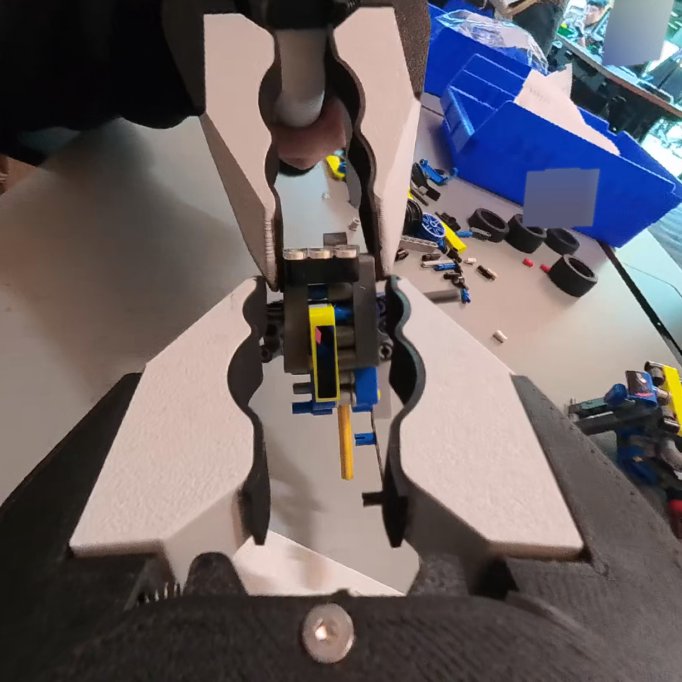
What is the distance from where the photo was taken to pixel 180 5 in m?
0.152

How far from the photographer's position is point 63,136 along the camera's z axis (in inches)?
12.78

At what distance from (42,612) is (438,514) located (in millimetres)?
53

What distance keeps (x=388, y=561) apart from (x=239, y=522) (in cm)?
15.3

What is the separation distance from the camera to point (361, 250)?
359 mm

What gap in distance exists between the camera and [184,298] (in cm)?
25.3

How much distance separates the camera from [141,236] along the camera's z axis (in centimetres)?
27.0

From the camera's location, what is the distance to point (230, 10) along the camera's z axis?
0.507ft

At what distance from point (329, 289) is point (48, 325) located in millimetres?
147

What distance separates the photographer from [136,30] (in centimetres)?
24.5

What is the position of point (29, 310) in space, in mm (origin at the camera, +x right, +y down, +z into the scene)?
(-149, -16, 207)

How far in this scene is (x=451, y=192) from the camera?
52.9 cm

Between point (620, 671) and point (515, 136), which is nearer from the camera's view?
point (620, 671)

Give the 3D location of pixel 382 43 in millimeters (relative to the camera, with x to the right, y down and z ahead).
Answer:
(14, -108, 157)

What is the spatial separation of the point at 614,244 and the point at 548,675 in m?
0.702

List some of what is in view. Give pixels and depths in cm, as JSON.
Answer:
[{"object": "blue bin", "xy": [544, 145], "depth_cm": 52.7}, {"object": "assembly", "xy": [327, 342], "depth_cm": 14.2}]

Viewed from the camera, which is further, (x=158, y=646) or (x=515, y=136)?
(x=515, y=136)
